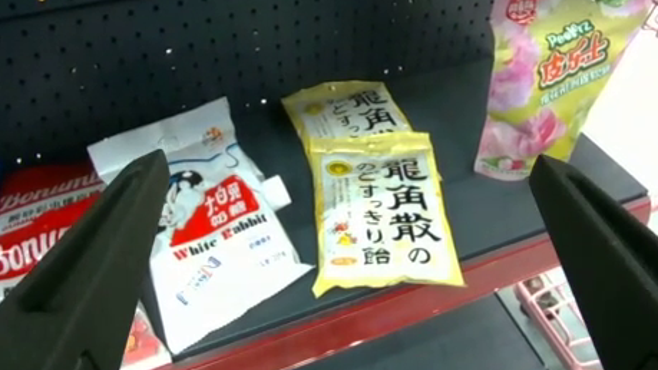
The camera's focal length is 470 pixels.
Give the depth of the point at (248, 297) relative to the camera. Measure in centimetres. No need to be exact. 40 centimetres
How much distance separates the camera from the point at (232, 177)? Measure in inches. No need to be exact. 18 inches
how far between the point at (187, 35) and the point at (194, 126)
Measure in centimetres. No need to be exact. 10 centimetres
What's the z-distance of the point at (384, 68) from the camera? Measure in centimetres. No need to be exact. 63 centimetres
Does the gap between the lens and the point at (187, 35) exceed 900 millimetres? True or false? False
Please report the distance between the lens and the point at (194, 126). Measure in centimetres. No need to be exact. 48 centimetres
